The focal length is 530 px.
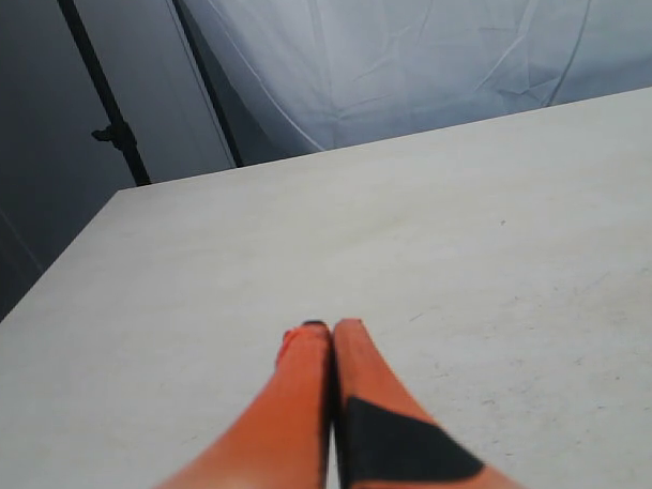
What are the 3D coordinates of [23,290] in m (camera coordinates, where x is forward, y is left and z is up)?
(1.337, 0.759, -0.114)

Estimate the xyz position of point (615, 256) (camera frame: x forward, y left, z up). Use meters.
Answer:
(0.416, -0.225, -0.009)

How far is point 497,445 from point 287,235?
310mm

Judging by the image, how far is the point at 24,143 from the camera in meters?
1.175

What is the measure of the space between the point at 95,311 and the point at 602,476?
439mm

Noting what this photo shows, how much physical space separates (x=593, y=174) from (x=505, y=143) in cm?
12.3

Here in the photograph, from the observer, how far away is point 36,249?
1368mm

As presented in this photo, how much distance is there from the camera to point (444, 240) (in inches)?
19.10

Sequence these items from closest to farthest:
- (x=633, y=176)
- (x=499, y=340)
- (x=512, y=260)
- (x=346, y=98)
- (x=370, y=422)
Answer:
(x=370, y=422) < (x=499, y=340) < (x=512, y=260) < (x=633, y=176) < (x=346, y=98)

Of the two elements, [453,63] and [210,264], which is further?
[453,63]

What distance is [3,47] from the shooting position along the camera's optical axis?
1.037 m

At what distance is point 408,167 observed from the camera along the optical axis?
0.631 metres

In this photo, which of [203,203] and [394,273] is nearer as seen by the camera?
[394,273]

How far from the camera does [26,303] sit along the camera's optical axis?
565 mm

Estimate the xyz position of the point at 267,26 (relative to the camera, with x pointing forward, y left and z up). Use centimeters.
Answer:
(73.5, 8.3, 30.9)

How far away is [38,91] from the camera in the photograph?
1.091m

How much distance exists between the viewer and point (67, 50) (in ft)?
3.357

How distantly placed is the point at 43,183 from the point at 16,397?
93.4 cm

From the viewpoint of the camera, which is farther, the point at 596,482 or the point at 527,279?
the point at 527,279

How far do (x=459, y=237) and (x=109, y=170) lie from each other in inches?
36.76

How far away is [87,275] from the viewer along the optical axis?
584mm

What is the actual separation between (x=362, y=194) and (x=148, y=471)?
360mm

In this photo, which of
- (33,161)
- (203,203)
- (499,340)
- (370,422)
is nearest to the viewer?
(370,422)
